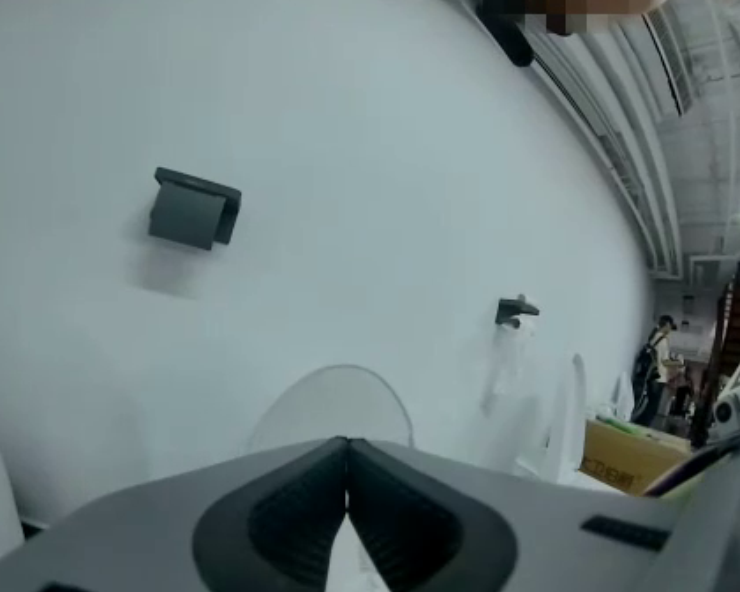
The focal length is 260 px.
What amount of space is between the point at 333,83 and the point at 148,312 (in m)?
0.778

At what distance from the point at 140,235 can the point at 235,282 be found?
241mm

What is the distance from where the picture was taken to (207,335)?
523mm

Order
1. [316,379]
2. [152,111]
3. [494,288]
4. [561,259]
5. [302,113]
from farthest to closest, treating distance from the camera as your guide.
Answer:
[561,259] → [494,288] → [302,113] → [152,111] → [316,379]

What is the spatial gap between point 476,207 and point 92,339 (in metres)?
1.190

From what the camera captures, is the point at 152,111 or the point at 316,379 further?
the point at 152,111

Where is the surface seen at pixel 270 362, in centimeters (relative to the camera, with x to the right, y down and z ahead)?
(-23.6, 15.7, 59.1)

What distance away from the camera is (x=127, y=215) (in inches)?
17.03

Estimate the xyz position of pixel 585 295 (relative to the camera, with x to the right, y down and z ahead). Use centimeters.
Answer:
(134.0, -2.3, 144.2)

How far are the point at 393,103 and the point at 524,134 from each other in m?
0.778

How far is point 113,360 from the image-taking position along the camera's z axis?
0.418m

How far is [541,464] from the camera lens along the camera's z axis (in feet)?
2.825

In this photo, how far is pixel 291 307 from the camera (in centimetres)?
61.7

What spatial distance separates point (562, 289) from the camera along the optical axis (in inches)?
49.94

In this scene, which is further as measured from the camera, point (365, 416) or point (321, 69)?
point (321, 69)

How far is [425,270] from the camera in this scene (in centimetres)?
81.3

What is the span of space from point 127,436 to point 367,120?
1.047 m

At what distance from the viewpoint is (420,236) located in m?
0.801

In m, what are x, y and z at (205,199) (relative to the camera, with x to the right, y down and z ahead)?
(-0.309, -0.189, 0.438)

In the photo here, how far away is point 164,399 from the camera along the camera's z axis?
0.470m

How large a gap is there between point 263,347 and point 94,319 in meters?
0.396

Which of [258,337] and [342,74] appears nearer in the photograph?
[258,337]

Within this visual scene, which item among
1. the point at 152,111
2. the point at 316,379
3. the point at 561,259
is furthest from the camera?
the point at 561,259
